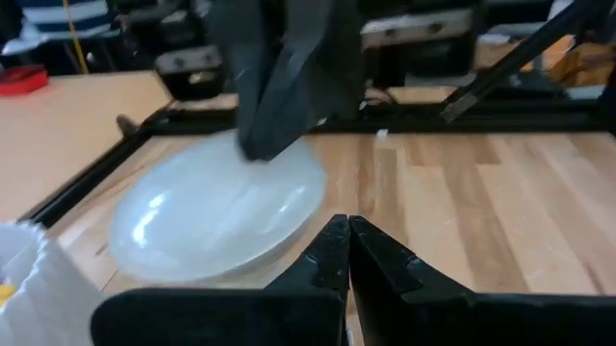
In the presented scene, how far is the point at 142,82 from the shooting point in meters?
0.854

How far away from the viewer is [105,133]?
23.89 inches

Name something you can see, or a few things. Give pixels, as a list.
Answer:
- pale round dish (221, 216)

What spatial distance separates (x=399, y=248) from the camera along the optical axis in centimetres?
7.8

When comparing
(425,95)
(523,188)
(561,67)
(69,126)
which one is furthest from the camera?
(561,67)

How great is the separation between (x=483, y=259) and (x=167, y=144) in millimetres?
490

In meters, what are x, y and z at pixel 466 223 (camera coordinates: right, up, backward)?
(0.161, -0.049, -0.321)

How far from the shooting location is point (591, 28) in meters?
1.086

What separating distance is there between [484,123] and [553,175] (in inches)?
4.63

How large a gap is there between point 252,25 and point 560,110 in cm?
49.8

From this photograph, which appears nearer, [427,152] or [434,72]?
[434,72]

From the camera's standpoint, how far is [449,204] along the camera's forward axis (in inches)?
13.67

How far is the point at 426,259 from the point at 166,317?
292mm

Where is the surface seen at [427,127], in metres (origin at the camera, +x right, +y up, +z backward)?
(0.174, 0.073, -0.463)

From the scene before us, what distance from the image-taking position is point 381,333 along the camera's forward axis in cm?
6.7

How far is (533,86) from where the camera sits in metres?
0.493

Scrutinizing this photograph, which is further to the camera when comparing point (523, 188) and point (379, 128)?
point (379, 128)

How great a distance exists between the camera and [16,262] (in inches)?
7.18
